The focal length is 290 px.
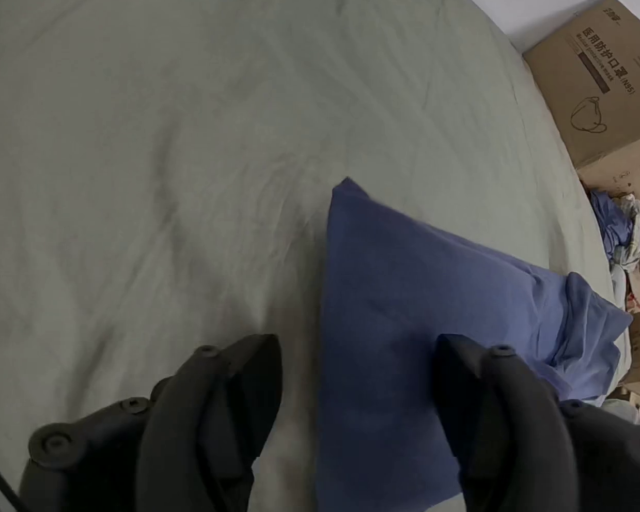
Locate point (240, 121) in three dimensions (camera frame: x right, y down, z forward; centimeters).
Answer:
(-4.0, -6.3, 12.9)

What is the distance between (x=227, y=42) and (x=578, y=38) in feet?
3.952

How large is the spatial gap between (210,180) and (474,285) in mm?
135

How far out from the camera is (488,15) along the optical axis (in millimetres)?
680

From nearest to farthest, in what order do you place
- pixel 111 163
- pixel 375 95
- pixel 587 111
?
pixel 111 163, pixel 375 95, pixel 587 111

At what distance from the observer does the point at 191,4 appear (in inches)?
4.95

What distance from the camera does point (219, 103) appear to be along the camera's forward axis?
0.125 meters

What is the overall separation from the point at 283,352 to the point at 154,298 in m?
0.053

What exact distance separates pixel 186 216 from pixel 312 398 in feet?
0.292

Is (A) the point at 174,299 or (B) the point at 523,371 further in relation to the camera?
(A) the point at 174,299

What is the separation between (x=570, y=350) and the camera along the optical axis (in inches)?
7.87

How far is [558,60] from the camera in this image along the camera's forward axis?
0.628 m

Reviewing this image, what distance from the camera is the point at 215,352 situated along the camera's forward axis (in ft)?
0.300

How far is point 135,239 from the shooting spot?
97 mm

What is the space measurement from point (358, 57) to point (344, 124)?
0.079 metres

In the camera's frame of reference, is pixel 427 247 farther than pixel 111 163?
Yes

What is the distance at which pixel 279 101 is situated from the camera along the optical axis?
0.143 m

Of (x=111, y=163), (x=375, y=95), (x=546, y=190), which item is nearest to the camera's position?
(x=111, y=163)

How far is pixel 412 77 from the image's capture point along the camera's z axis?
0.724 ft

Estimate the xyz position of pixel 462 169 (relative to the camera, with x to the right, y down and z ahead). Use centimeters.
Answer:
(11.9, -7.1, 21.8)

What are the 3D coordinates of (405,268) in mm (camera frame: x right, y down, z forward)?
(37, 6, 124)

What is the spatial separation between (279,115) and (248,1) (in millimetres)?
107
